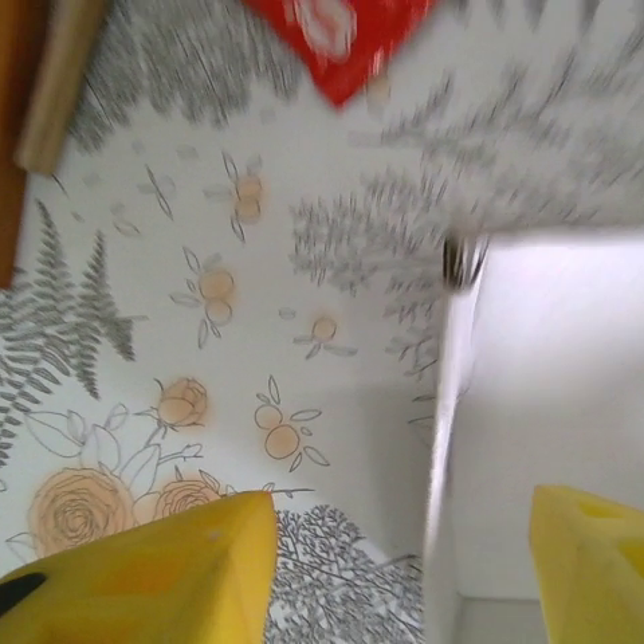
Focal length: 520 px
Relative to the jaws, the side-to-side position of the off-white thin-cardboard paper box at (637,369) is 8.1 cm to the right.
To be level with the red snack packet, the gripper must still advance 13.4 cm.
The wooden board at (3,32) is located 21.5 cm from the end effector's fingertips.
The red snack packet lies to the gripper's left.
The axial distance from the jaws to the off-white thin-cardboard paper box is 8.3 cm.
